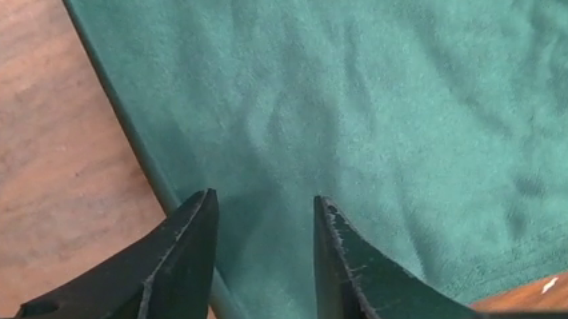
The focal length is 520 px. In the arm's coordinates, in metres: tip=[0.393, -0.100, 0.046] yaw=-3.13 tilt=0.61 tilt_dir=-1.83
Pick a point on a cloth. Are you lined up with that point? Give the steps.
Cloth: at (419, 8)
Going straight down, the gripper lands at: (252, 173)
Error right in the image ≈ 0.058 m
Error up in the image ≈ 0.053 m
Image right, in the arm's axes = (cos(yaw), sin(yaw)) = (cos(-3.13), sin(-3.13)) = (-1.000, -0.012)
Image up, in the arm's axes = (-sin(yaw), cos(yaw)) = (0.012, -1.000)
Move = error right × image right + error up × image up = 0.058 × (-1.000, -0.012) + 0.053 × (0.012, -1.000) = (-0.057, -0.054) m
New position = tip + move = (0.393, -0.100) + (-0.057, -0.054) = (0.336, -0.154) m
Length of the move = √((-0.057)² + (-0.054)²) = 0.079 m
Lined up (within 0.02 m)? 0.079 ≥ 0.02, so no
